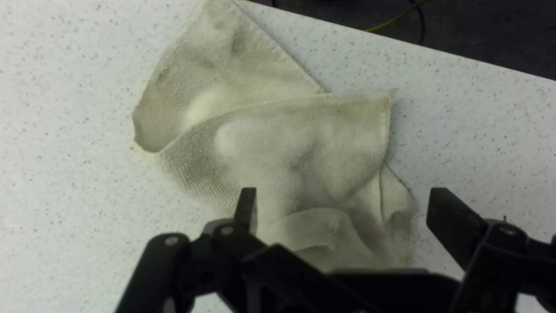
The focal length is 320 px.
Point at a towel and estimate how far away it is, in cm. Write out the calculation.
Pixel: (278, 148)
Endpoints: (154, 69), (413, 217)
Size in the image = √((413 − 154)² + (217 − 69)²) = 298 px
Actual size ≈ 21.0 cm
Distance from the camera = focal length × actual size / size in the image = 320 × 21.0 / 298 = 22.6 cm
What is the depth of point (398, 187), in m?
0.234
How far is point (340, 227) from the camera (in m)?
0.195
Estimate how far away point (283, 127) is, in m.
0.212
